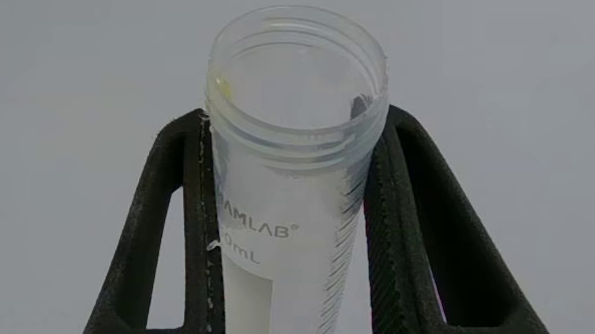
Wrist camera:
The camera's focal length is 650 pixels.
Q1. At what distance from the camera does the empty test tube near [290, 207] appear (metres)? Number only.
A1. 0.150

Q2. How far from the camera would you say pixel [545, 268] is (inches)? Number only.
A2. 12.2

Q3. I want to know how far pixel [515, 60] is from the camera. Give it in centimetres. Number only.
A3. 32.9

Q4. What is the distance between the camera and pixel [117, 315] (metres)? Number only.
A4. 0.109

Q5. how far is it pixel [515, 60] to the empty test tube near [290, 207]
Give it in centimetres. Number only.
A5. 21.7

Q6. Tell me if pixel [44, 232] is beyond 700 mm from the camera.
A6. No

